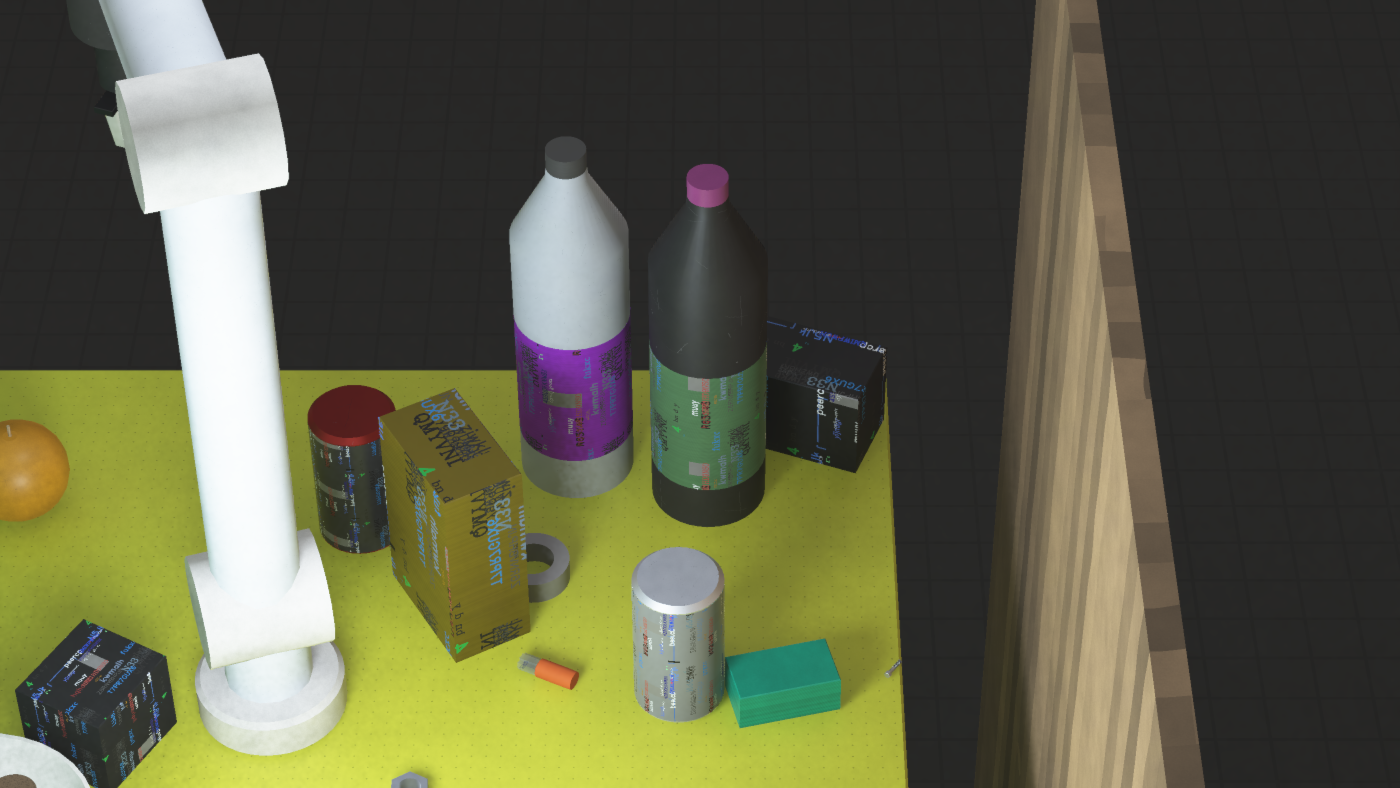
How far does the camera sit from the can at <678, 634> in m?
2.4
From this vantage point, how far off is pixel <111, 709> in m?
2.4
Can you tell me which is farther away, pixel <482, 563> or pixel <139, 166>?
pixel <482, 563>
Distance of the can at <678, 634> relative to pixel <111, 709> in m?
0.4
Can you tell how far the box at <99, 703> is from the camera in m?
2.4
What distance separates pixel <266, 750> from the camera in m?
2.4
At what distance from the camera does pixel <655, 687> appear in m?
2.4
